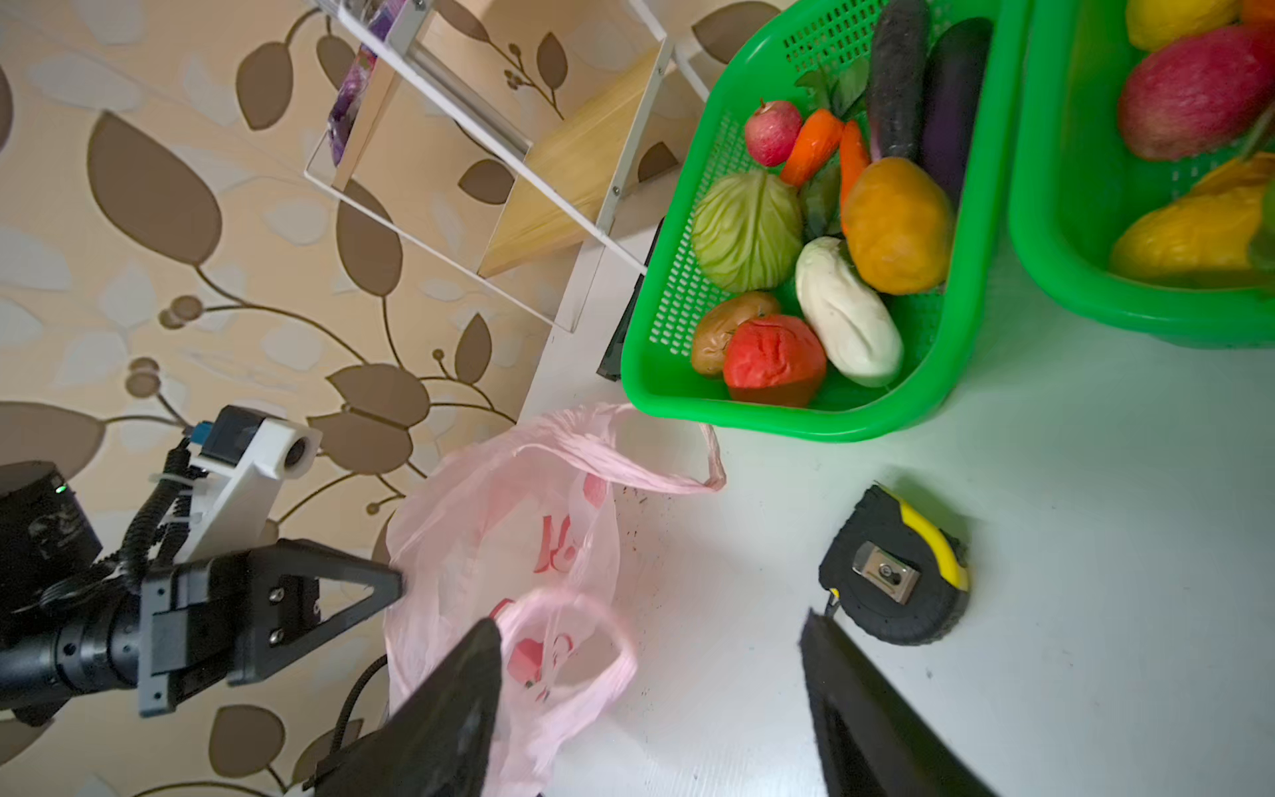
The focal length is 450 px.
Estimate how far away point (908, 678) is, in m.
0.252
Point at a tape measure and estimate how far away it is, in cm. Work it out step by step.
Pixel: (892, 568)
Opposite edges: (862, 628), (933, 524)
Size in pixels = √((933 - 862)² + (628 - 524)²) = 126 px
Real size ≈ 6.7 cm
Distance = focal length · real size / size in pixels = 450 · 6.7 / 126 = 23.9 cm
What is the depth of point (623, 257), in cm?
40.5
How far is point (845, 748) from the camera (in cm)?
7.7
